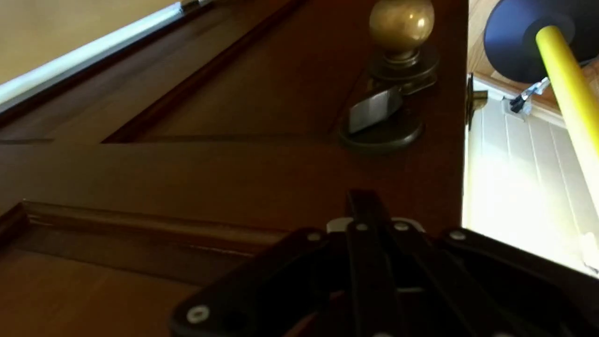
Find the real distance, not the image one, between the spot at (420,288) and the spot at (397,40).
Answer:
0.228 meters
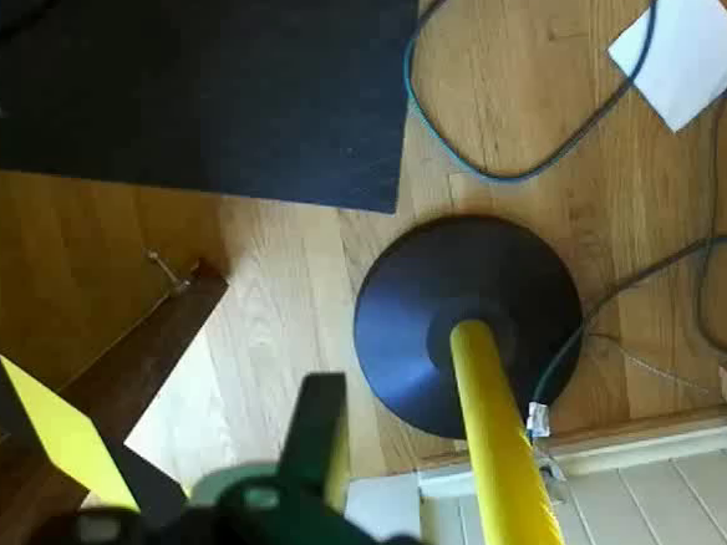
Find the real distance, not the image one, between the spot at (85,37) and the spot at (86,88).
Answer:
0.063 meters
